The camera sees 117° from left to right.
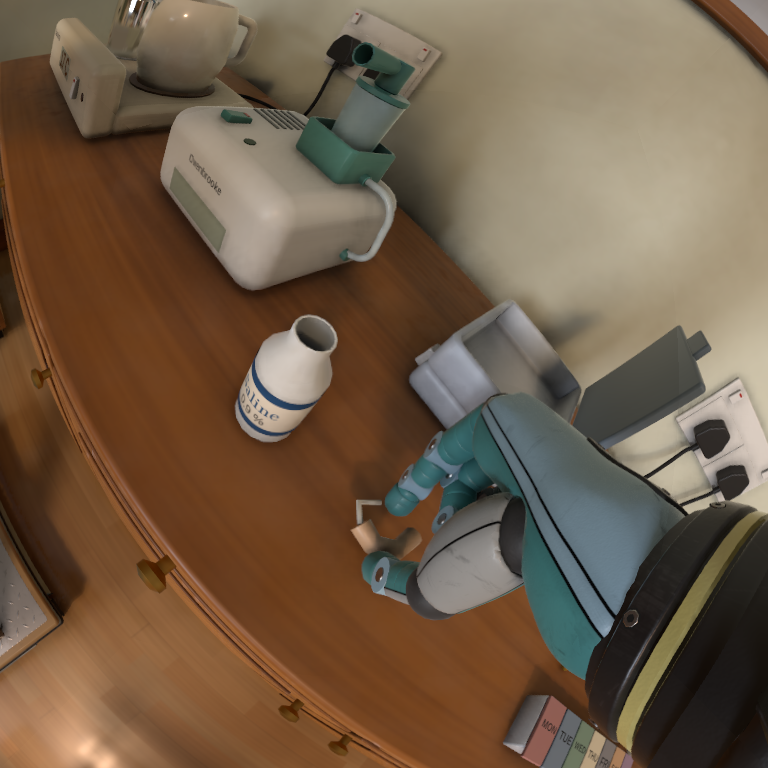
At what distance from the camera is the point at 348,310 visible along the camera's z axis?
31.1cm

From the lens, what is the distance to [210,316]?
234 millimetres

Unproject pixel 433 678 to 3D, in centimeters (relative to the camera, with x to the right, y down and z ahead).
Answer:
(3.1, 18.2, 18.0)

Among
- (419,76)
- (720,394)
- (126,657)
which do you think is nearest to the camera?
(720,394)

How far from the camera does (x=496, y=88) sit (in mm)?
349

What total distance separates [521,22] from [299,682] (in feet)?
2.116

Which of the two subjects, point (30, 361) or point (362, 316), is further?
point (30, 361)

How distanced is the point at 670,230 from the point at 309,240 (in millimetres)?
393

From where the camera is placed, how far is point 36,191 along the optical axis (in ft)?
0.615

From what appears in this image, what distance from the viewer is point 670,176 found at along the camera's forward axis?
0.288m

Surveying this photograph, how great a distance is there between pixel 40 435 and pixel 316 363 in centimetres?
106.8

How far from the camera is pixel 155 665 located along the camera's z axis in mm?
608

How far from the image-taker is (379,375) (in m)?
0.290

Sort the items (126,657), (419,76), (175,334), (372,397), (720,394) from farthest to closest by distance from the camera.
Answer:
(126,657) > (419,76) > (720,394) > (372,397) > (175,334)

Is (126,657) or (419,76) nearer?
(419,76)

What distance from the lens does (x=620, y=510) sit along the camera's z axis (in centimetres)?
6.4

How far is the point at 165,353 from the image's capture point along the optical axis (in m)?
0.202

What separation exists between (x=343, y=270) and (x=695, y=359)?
11.91 inches

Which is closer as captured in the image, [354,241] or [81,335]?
[81,335]

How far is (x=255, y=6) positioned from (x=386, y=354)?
2.507 ft

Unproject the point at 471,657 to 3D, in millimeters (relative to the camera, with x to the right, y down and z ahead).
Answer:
(59, 183, 200)

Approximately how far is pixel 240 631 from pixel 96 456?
0.265 metres

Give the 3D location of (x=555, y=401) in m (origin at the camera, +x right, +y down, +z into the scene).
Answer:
(0.175, 0.018, 0.356)
